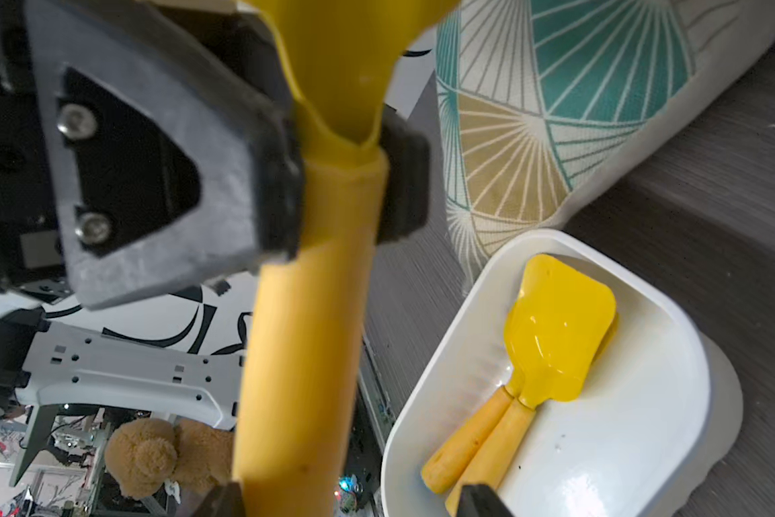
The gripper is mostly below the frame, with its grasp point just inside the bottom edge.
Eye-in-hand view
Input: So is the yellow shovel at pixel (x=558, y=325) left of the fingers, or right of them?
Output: I'd say right.
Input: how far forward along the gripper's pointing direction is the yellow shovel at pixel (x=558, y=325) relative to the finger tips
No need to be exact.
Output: 7 inches more.
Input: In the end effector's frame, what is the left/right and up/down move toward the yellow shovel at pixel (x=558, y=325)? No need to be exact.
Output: It's 5 inches to the right and 4 inches down in the gripper's frame.
